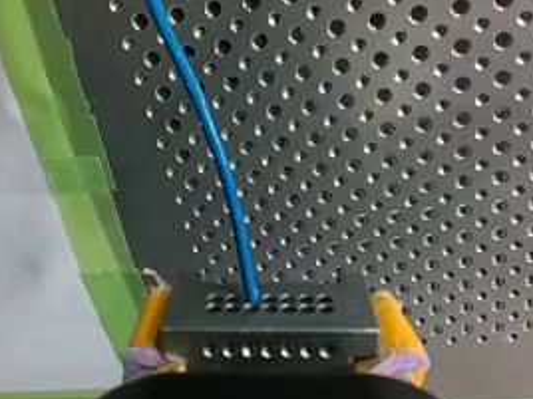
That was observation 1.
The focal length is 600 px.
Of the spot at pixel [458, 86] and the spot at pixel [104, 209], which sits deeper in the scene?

the spot at pixel [104, 209]

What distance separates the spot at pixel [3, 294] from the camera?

about 0.442 m

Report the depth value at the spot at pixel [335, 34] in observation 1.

about 0.310 m

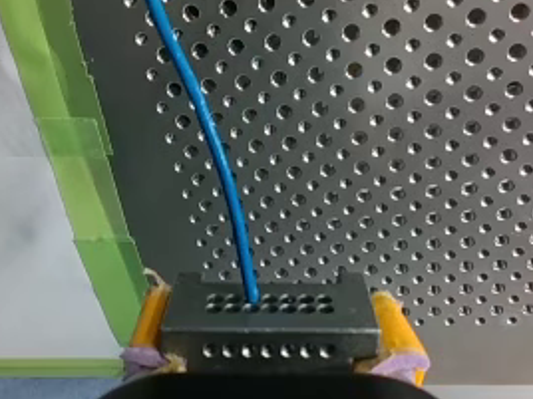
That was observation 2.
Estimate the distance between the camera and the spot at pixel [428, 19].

about 0.299 m

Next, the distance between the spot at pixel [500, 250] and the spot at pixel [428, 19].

about 0.155 m

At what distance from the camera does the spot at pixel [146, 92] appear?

about 0.337 m

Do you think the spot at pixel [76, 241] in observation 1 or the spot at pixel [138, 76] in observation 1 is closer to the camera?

the spot at pixel [138, 76] in observation 1

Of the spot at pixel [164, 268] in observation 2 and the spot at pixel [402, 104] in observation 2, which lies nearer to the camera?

the spot at pixel [402, 104] in observation 2

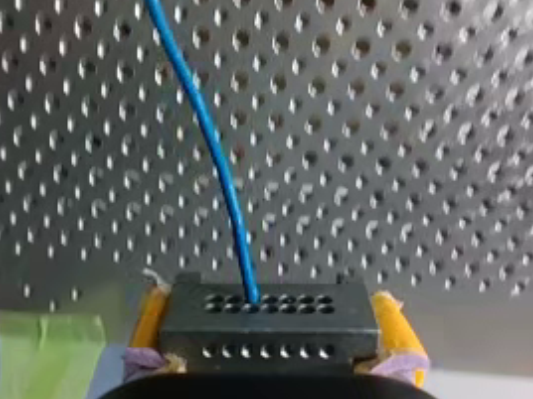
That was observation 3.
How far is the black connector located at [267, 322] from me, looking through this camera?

about 0.110 m

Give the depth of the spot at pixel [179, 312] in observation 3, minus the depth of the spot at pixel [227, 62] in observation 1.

-0.207 m

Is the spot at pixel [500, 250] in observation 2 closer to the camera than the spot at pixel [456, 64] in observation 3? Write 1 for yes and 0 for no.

0

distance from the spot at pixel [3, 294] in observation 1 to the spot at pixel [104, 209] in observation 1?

about 0.126 m

